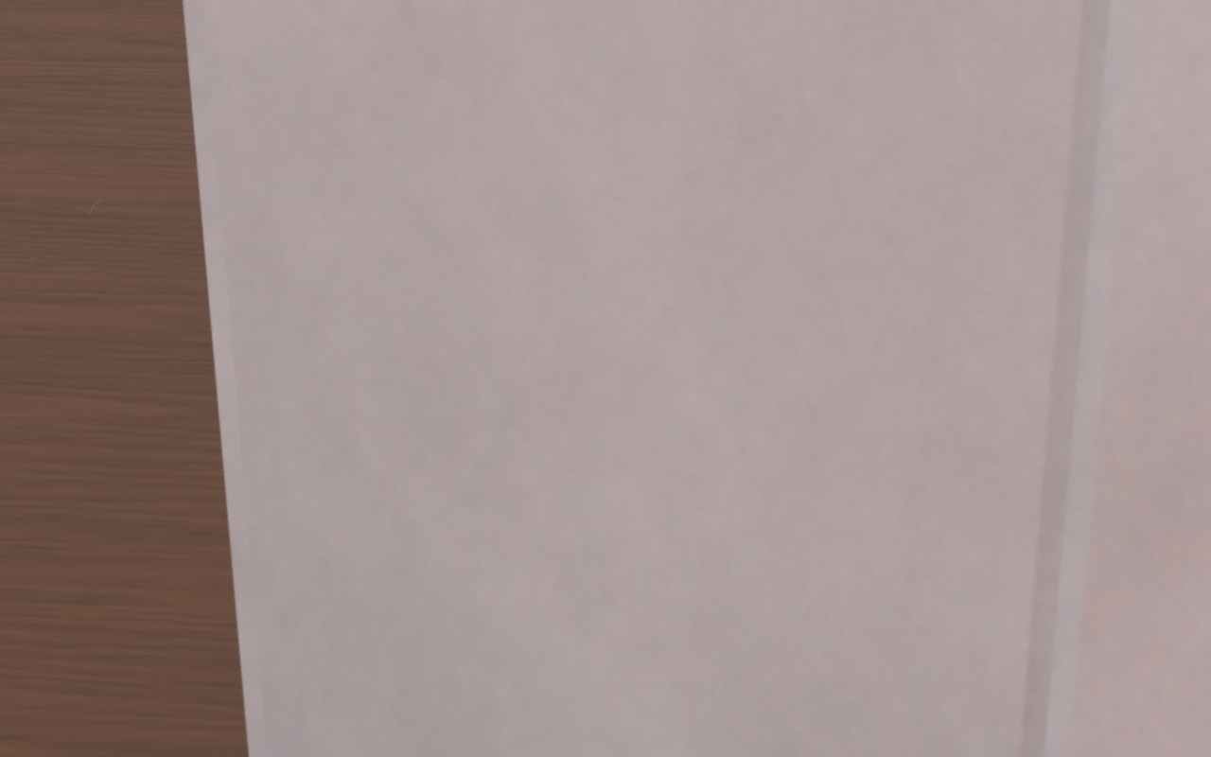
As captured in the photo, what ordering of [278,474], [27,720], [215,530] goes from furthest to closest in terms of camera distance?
[215,530]
[27,720]
[278,474]

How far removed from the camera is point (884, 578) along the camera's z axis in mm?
305

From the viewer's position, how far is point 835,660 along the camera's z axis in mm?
316

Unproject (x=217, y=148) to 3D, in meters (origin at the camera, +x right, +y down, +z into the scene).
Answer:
(-0.058, -0.035, 0.381)

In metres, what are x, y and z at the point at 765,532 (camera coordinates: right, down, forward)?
(0.020, 0.019, 0.318)

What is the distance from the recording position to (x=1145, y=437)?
0.287m

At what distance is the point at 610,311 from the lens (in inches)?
12.84

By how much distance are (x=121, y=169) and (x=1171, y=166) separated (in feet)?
1.544

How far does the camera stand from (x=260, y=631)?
0.420 metres

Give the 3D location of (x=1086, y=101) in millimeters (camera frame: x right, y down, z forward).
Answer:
(50, -29, 262)

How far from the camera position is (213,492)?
540mm

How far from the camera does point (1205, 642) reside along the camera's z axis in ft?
1.032

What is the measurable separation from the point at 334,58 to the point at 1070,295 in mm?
123

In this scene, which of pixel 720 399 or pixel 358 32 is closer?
pixel 720 399

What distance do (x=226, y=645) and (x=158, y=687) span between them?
0.058 ft

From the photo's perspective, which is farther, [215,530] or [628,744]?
[215,530]

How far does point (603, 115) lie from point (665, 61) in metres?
0.015

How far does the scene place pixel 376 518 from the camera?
38.3cm

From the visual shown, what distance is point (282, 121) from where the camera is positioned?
36.6 cm

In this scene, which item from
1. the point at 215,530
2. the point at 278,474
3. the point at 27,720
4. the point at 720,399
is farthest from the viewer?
the point at 215,530

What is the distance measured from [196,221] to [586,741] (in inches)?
13.23

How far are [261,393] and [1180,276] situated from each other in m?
0.164

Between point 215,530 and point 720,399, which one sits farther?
point 215,530
